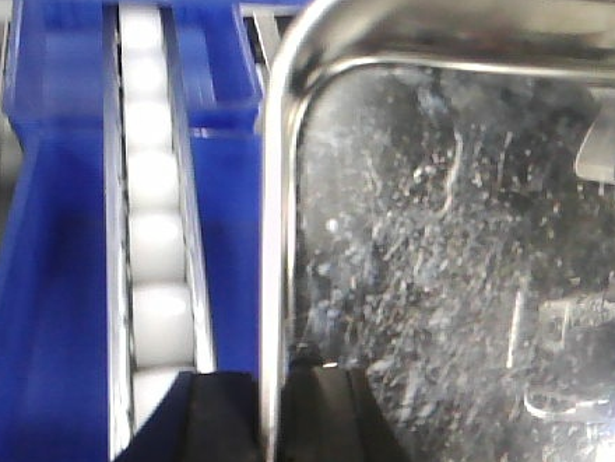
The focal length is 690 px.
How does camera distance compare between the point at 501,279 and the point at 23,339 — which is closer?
the point at 501,279

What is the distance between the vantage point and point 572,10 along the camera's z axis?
0.164 metres

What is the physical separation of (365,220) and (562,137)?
0.203 feet

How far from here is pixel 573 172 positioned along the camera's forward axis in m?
0.191

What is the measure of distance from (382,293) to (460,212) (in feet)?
0.101

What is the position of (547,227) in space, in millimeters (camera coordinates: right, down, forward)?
(63, -1, 187)

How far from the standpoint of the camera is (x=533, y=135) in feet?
0.611

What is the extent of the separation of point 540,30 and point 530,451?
10.3cm

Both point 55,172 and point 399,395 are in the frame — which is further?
point 55,172

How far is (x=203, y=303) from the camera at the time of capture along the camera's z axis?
0.270 meters

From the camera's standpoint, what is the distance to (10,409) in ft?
2.294

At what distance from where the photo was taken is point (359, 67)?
6.52 inches

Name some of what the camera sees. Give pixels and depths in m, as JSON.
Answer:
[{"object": "silver tray", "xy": [498, 301], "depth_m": 0.179}]

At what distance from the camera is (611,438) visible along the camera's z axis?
0.189m

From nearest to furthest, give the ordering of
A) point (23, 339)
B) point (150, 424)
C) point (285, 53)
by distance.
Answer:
point (150, 424) → point (285, 53) → point (23, 339)

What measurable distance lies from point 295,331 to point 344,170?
0.040 m

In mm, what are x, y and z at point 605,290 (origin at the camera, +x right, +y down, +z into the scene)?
(79, 16, 192)

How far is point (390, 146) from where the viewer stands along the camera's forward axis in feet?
0.555
